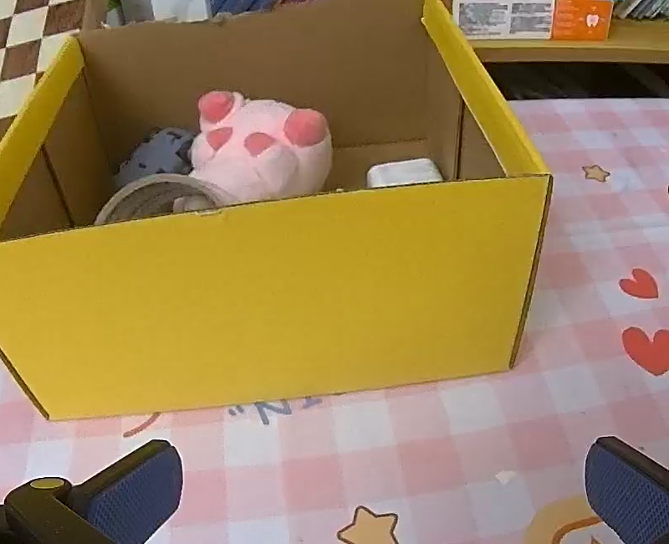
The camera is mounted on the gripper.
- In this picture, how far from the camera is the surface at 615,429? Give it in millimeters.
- 266 millimeters.
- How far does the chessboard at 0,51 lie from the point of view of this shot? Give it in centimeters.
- 38.3 centimeters.
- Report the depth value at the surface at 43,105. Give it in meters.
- 0.307 meters.
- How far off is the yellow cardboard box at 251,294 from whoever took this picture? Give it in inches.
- 9.4 inches.
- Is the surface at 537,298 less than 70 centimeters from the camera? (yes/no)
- Yes.
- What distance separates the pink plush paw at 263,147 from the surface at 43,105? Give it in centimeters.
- 12.7 centimeters.
